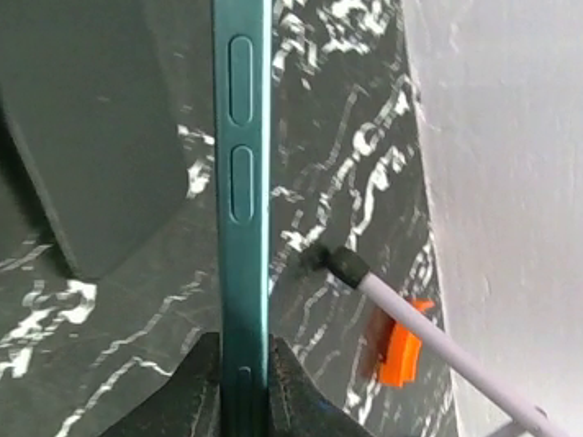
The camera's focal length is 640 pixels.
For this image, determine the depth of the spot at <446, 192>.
The distance between the lens and the spot at <446, 192> is 0.563 m.
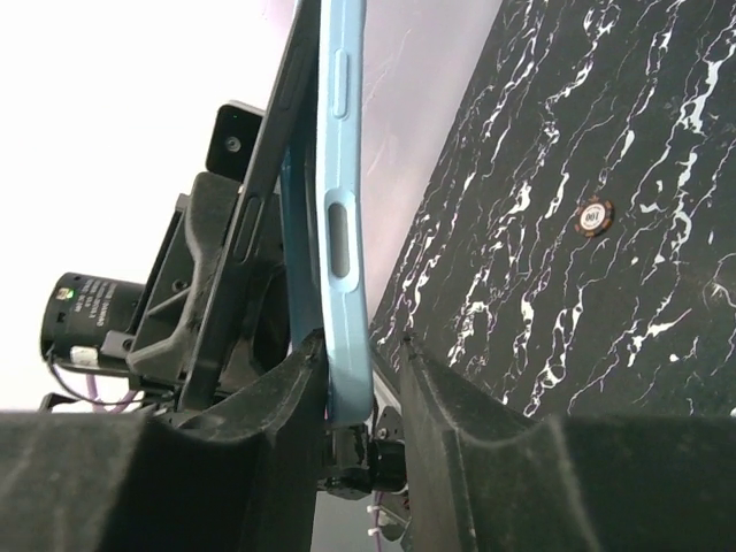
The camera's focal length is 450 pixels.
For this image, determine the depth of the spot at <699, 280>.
The distance between the lens and the spot at <699, 280> is 0.336 m.
